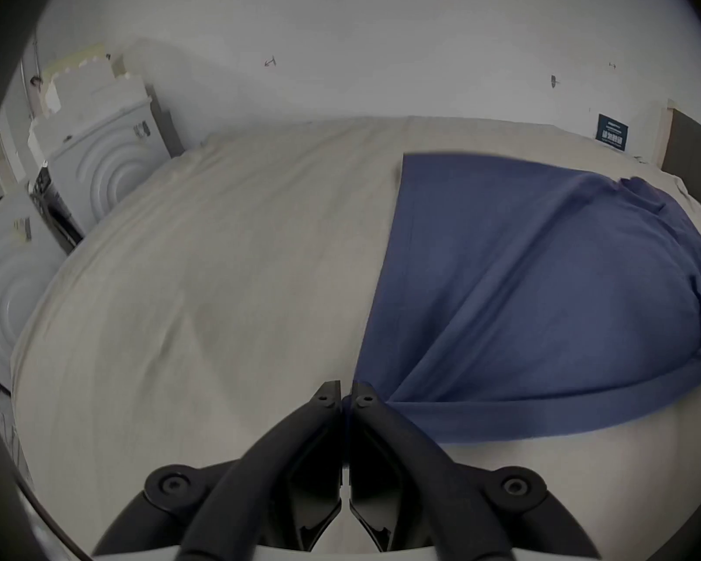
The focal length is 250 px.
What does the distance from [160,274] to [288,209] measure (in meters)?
0.182

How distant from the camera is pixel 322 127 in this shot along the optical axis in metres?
0.602

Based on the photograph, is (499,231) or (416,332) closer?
(416,332)

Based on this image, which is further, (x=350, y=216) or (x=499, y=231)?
(x=350, y=216)

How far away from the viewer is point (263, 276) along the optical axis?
21.4 cm

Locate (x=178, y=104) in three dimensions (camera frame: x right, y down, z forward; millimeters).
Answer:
(-805, -826, 776)

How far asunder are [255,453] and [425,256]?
0.176 metres

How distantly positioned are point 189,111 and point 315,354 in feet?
4.200

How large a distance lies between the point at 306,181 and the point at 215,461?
0.343 m

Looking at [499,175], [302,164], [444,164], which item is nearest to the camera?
[499,175]

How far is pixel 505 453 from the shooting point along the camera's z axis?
9.8 cm

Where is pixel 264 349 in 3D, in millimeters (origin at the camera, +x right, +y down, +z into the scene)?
(-61, 49, 165)

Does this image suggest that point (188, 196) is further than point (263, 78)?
No

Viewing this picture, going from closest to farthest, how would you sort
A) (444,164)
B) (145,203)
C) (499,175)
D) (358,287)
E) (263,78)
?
(358,287) < (499,175) < (444,164) < (145,203) < (263,78)

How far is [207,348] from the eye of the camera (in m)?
0.169

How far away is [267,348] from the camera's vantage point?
6.51 inches

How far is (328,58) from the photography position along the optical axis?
1.965 feet

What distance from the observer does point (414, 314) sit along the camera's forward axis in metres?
0.162

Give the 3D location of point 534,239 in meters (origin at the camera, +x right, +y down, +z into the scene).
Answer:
(0.166, -0.036, 0.181)

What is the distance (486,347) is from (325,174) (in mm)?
312

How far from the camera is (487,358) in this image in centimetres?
13.2

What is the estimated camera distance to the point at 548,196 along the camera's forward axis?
214 millimetres

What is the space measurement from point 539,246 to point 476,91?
73.5cm
